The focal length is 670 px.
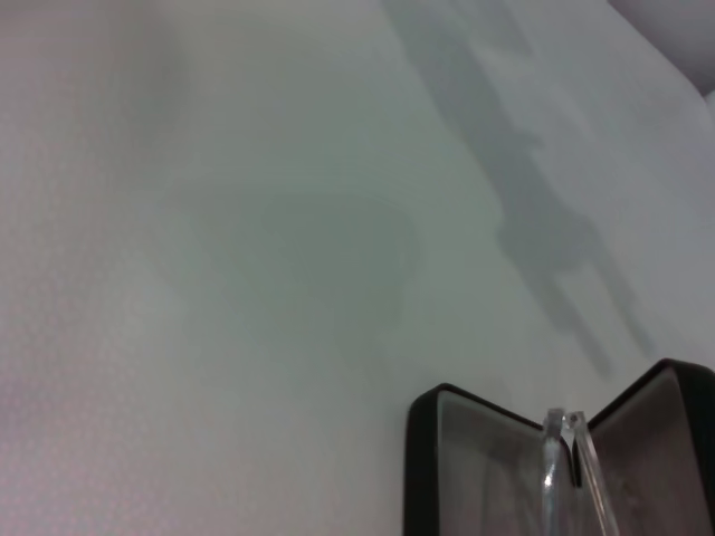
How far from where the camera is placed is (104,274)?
19.6 cm

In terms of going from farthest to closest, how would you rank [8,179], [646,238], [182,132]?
[646,238]
[182,132]
[8,179]

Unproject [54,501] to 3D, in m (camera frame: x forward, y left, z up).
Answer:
(0.161, 0.074, -0.055)

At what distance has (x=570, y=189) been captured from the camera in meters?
0.414

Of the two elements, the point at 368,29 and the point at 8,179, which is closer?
the point at 8,179

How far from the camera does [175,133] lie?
9.31 inches

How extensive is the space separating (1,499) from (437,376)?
0.512 ft

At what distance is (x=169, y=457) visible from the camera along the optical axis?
18.4cm

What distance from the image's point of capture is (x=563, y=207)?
1.305 ft

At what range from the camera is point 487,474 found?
243 mm

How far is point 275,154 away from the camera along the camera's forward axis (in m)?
0.264

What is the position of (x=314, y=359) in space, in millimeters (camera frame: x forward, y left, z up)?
(230, 17, -30)

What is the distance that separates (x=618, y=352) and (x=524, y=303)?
7.2cm

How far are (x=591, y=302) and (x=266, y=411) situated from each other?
0.221 metres

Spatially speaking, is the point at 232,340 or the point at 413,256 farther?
the point at 413,256

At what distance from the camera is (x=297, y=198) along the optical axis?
0.855 feet

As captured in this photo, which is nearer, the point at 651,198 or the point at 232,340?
the point at 232,340

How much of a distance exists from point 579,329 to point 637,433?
0.407 feet

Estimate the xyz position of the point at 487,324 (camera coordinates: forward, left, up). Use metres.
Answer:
(0.300, -0.054, -0.024)

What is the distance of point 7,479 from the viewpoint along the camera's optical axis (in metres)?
0.157

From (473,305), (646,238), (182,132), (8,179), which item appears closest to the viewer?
(8,179)

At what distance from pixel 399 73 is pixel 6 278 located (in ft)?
0.760

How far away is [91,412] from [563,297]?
9.71 inches
